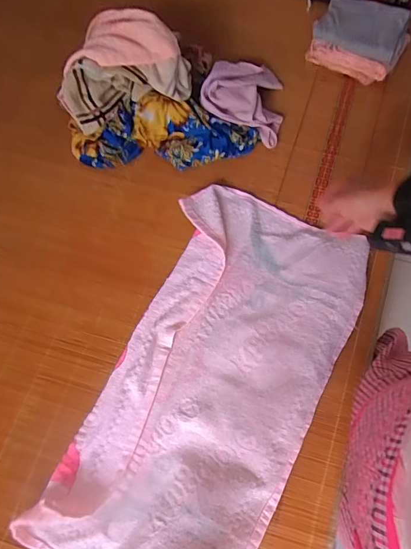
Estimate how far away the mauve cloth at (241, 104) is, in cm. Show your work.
Edges: (208, 73), (283, 119)
Physical size ~ 18.8 cm
Size in pixels = sqrt((283 - 208)**2 + (119 - 73)**2) = 88 px
Focal length ~ 390 px
Depth = focal length * physical size / size in pixels = 390 * 18.8 / 88 = 83.3 cm
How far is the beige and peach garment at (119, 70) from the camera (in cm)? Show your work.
Edges: (57, 97), (181, 52)
Physical size ~ 25.9 cm
Size in pixels = sqrt((181 - 57)**2 + (97 - 52)**2) = 132 px
Depth = focal length * physical size / size in pixels = 390 * 25.9 / 132 = 76.5 cm
